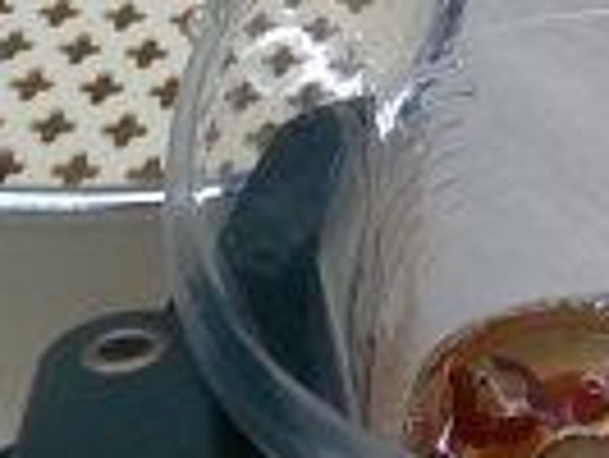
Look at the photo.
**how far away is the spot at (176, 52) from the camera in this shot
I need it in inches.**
7.7

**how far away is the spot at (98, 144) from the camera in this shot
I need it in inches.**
7.2

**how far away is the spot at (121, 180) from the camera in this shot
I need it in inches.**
7.1

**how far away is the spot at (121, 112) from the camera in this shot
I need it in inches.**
7.4

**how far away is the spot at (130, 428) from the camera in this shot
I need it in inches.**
2.7

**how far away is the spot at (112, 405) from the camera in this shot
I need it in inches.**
2.8

